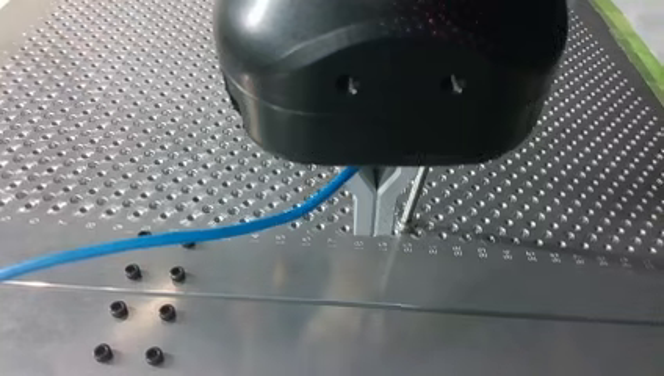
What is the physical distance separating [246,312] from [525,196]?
10.56 inches

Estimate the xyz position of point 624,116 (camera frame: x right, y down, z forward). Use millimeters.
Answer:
(326, -98, 544)

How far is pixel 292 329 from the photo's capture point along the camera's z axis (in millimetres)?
314

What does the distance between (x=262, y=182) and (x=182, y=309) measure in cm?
13.1

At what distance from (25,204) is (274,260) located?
0.194 m

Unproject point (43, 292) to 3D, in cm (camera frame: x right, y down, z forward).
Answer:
(-19.2, 5.8, 31.2)

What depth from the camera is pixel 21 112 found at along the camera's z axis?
1.423 ft

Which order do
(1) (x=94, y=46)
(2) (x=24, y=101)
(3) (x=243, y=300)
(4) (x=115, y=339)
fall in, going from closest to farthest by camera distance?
(4) (x=115, y=339) < (3) (x=243, y=300) < (2) (x=24, y=101) < (1) (x=94, y=46)

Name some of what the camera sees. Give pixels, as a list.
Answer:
- blue cable (204, 232)

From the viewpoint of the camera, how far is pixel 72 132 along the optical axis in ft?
1.386

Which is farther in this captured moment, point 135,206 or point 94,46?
point 94,46

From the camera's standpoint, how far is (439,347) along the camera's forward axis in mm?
317

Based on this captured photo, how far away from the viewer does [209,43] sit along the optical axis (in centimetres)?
55.4

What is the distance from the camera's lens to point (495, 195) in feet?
1.402

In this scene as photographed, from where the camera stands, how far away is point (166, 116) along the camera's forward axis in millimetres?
453

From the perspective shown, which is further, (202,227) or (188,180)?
(188,180)

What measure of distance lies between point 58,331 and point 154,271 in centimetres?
6.6

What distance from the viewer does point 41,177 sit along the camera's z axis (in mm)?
381
